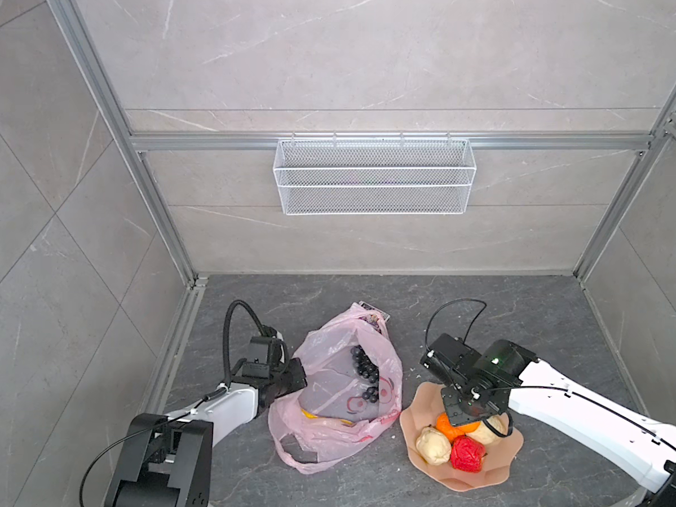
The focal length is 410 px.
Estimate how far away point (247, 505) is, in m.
0.823
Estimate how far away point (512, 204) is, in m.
1.088
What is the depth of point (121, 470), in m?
0.460
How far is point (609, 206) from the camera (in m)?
1.086
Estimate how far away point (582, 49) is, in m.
0.815
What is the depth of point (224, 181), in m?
1.032
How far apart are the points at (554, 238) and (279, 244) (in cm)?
79.2
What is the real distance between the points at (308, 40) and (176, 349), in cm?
79.4
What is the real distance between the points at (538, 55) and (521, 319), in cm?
62.4
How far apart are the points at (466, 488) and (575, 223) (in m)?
0.780
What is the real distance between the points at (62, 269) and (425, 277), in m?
0.875
